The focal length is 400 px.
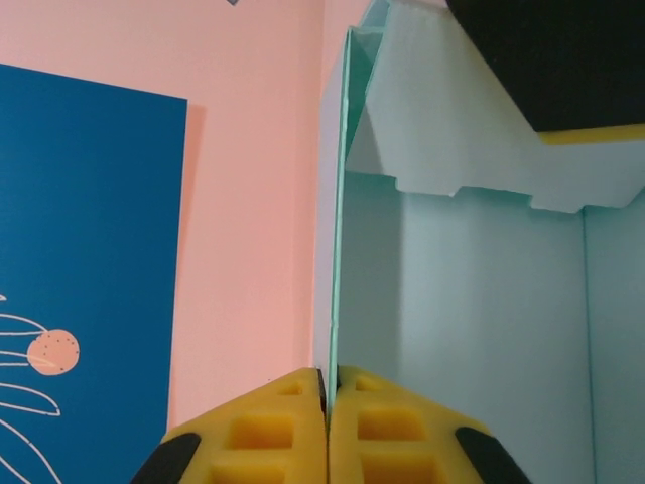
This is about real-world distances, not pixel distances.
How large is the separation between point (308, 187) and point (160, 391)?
237 mm

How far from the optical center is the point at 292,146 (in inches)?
16.00

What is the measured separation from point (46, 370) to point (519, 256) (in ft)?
1.155

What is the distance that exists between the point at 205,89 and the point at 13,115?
0.511ft

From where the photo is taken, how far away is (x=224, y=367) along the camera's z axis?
368 millimetres

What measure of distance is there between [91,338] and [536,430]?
327 millimetres

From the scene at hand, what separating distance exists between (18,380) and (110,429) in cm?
8.0

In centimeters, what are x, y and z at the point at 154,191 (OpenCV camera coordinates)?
(-15.1, -4.5, 35.4)

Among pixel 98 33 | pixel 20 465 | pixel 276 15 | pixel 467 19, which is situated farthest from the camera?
pixel 276 15

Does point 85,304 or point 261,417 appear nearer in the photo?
point 261,417

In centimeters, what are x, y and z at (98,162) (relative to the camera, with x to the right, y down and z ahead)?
(-19.3, -6.7, 33.8)

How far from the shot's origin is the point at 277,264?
1.295 ft

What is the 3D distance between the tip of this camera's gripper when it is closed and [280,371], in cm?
31.3

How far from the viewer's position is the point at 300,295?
0.402 m

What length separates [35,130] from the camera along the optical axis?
1.054 ft

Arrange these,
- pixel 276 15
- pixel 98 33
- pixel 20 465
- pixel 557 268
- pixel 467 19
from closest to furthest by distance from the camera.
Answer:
pixel 467 19 → pixel 557 268 → pixel 20 465 → pixel 98 33 → pixel 276 15

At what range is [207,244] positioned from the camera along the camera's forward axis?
1.212ft

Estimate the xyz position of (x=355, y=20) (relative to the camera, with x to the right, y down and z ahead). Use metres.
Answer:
(0.027, -0.188, 0.336)

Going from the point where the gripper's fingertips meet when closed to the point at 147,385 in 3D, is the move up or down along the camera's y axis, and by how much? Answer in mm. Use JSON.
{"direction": "down", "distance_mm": 91}

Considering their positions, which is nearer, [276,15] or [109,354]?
[109,354]

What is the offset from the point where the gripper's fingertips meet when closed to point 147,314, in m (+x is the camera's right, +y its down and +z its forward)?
(-0.155, 0.029, 0.252)

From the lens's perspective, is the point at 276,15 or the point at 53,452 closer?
the point at 53,452

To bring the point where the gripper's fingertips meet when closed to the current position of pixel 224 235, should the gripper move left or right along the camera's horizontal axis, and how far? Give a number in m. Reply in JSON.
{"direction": "left", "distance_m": 0.095}

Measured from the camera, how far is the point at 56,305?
320 mm

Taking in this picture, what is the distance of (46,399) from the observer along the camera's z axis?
313 millimetres

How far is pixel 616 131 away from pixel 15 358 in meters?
0.393

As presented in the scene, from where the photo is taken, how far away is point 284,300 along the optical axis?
0.396 meters
